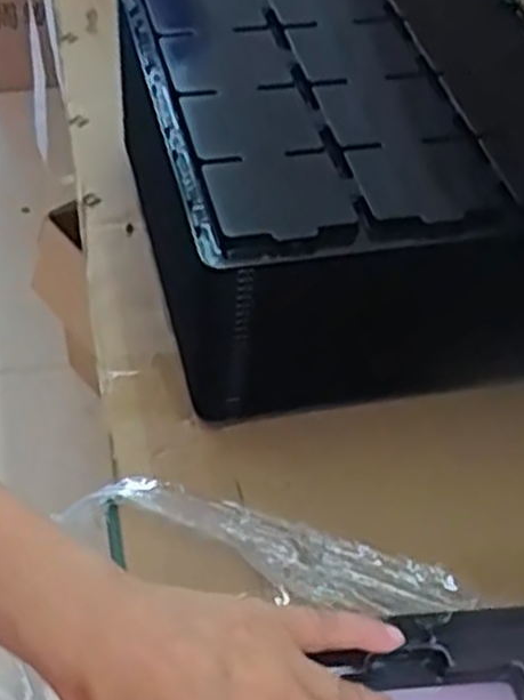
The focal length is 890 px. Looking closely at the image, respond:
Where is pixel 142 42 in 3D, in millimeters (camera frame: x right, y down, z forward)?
(-100, -250, 756)

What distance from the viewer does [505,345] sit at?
735 mm

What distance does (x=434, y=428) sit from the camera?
2.304 ft

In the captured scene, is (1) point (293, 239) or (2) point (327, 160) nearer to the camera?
(1) point (293, 239)

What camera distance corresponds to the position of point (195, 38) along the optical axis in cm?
75.9

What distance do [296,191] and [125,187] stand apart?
11.74 inches

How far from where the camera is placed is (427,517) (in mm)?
690

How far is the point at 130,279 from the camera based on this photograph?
814mm

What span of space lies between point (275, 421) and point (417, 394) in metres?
0.125

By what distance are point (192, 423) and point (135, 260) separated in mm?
195

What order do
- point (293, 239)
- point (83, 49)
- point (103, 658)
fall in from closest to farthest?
1. point (103, 658)
2. point (293, 239)
3. point (83, 49)

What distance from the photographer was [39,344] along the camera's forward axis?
64.49 inches

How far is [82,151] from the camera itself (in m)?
0.926

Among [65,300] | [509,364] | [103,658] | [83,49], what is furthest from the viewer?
[65,300]

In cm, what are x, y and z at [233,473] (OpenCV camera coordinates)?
(-2.3, 9.7, 69.1)

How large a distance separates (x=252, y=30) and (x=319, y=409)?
319 millimetres

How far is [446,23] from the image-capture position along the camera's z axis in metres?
0.810

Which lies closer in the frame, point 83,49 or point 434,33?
point 434,33

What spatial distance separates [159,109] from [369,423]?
0.291 metres

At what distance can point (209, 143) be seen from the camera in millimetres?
663

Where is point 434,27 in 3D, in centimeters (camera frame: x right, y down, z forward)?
(14.6, -27.3, 80.4)

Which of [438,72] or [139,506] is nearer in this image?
[139,506]

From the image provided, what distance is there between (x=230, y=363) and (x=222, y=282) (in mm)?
85
